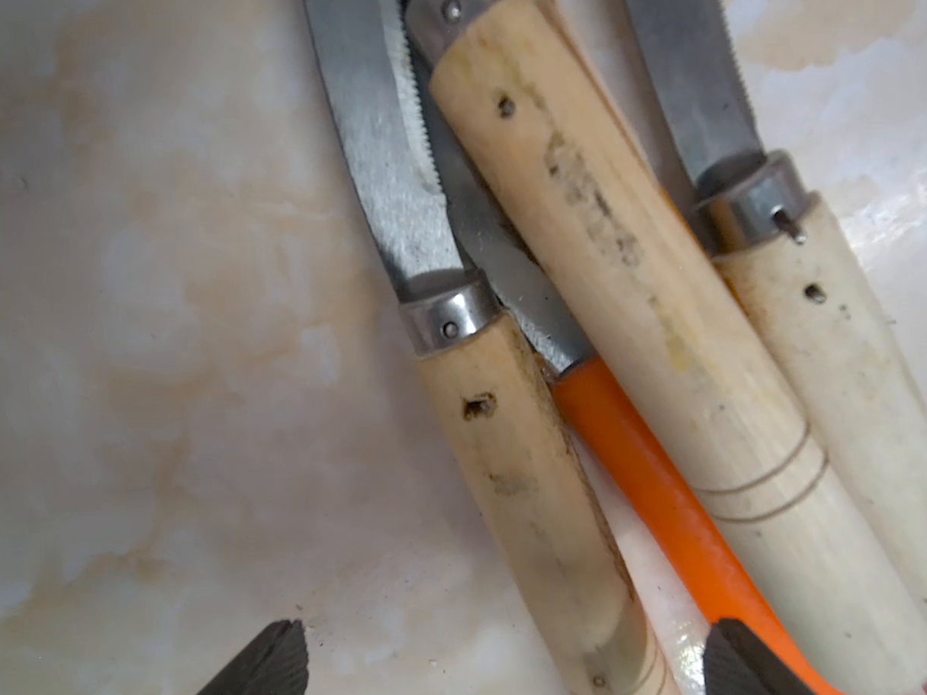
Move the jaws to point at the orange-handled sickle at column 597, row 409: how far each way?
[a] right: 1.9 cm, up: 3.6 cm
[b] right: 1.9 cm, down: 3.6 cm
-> a
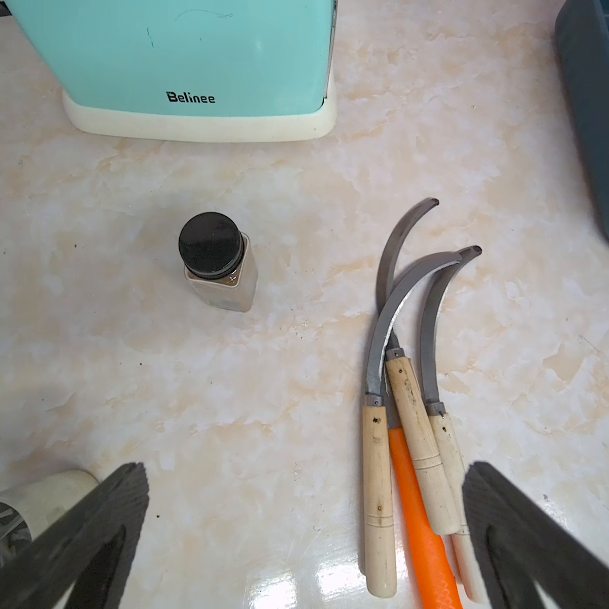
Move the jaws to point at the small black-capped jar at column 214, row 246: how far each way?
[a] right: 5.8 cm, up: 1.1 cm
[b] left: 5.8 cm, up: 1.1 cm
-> b
